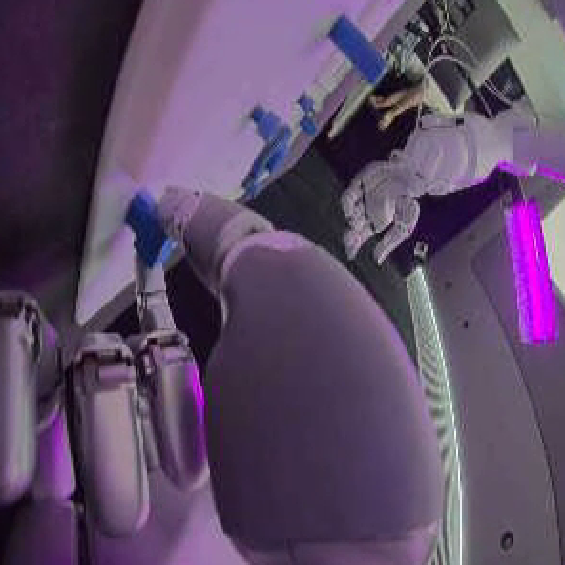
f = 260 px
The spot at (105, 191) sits 8.4 cm from the camera.
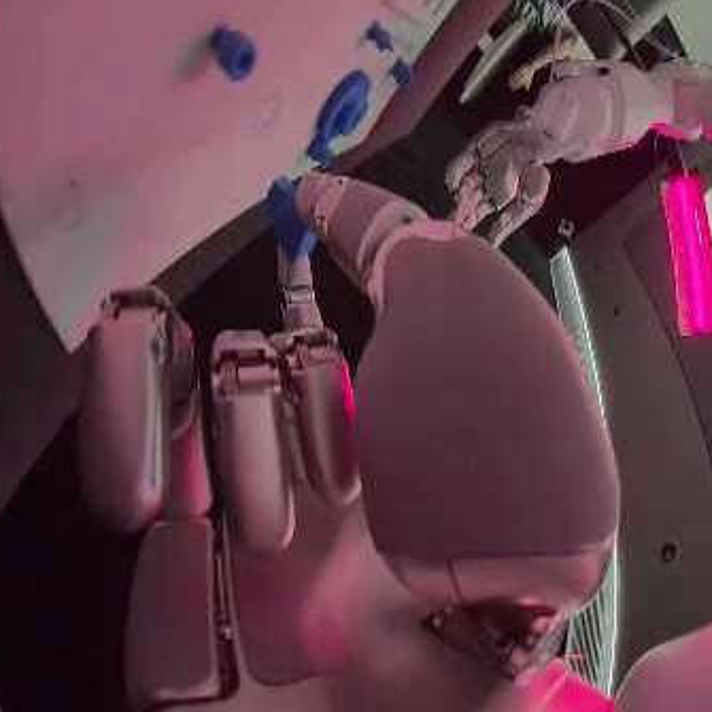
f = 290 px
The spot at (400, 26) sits 17.8 cm from the camera.
